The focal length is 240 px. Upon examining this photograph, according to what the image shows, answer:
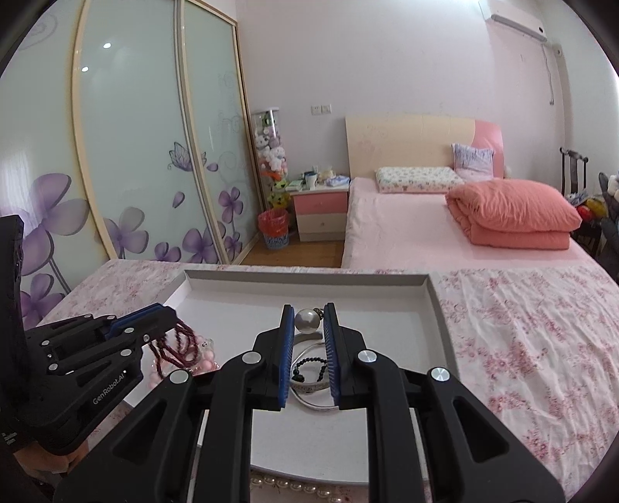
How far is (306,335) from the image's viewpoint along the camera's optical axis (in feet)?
0.73

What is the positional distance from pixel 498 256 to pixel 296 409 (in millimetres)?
1031

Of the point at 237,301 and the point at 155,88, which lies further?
the point at 155,88

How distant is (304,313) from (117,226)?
3.663 feet

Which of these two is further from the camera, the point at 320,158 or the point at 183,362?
the point at 320,158

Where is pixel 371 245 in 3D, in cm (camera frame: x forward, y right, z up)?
(100.2, 26.7, 2.5)

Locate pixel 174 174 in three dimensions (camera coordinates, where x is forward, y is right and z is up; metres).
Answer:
(1.186, -0.783, 0.448)

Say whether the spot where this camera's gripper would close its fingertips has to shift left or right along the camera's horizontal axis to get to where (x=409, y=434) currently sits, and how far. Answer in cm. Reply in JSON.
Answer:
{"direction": "right", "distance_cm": 2.3}

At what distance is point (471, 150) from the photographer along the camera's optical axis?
152.5cm

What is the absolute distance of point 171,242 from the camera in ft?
3.92

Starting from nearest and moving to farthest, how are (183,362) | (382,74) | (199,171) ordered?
1. (183,362)
2. (199,171)
3. (382,74)

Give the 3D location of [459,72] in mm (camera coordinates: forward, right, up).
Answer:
(1343, 1334, 1579)

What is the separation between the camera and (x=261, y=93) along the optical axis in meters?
1.82

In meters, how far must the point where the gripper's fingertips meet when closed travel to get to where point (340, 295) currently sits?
0.14

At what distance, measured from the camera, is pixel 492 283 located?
0.25 meters

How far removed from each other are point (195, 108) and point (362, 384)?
1.72 metres

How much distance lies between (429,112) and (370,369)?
2.23 m

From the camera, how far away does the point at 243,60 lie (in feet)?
5.46

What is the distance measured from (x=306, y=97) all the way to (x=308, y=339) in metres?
2.12

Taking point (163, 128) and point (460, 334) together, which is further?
point (163, 128)

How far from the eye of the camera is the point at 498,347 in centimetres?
16.7

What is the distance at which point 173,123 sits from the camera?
1112 mm

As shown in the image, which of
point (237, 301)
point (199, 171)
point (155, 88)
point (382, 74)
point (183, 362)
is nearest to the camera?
point (183, 362)

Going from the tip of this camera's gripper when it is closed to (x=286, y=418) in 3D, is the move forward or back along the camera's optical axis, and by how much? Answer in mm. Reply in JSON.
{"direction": "forward", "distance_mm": 25}

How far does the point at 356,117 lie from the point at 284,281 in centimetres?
191.1

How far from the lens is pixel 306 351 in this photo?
21.3cm

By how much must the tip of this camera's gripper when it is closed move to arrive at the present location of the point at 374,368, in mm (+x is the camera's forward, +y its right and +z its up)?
(-63, 19, 0)
